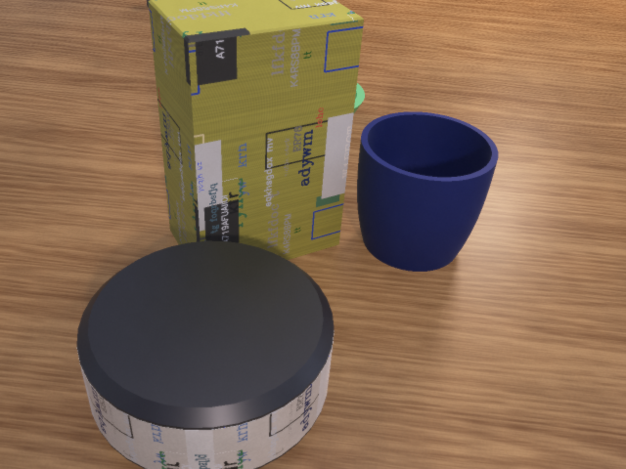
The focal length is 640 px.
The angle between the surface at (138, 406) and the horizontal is 45 degrees.
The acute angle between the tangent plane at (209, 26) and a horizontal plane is 0 degrees.
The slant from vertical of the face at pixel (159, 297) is 90 degrees.
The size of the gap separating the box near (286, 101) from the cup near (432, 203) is 0.6 centimeters.
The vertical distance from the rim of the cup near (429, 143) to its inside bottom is 5.1 centimeters.
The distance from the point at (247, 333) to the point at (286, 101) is 8.9 centimeters.
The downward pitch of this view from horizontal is 38 degrees.
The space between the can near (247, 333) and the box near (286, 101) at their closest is 0.9 centimeters.
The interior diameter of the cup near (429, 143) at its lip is 5.4 centimeters.
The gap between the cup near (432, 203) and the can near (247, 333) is 5.1 centimeters.
